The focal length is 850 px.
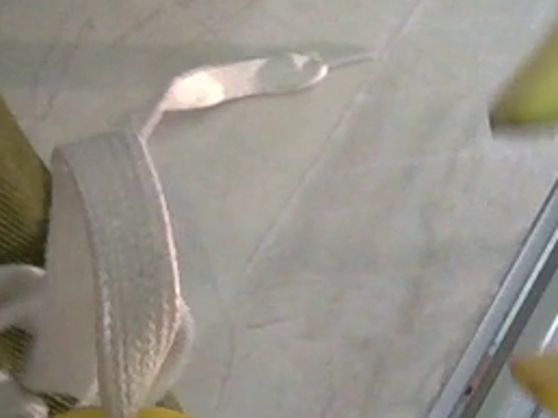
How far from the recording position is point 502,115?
0.355 feet

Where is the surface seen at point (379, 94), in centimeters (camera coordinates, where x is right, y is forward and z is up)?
(2.8, 25.1, 3.3)

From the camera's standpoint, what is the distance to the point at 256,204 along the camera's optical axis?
0.754 feet

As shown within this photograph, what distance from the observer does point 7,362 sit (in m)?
0.11

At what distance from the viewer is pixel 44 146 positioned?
18.7 centimetres

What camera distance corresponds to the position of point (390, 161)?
0.26 meters

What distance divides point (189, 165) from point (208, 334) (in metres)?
0.05

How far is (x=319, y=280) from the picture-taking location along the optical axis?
0.25m

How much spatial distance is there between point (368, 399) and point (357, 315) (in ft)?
0.09

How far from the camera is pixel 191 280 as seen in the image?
22.1 cm

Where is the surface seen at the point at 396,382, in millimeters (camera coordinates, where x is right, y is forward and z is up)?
(35, 277, -52)

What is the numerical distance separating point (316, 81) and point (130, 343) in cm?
16.3

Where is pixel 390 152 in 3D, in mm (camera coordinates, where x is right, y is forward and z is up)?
(31, 258, 17)

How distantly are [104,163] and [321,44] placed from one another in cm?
15.3

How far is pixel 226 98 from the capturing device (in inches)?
8.55

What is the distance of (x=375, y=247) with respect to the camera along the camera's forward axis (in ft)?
0.85

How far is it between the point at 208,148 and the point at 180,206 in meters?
0.02

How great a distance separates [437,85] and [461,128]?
1.8 cm
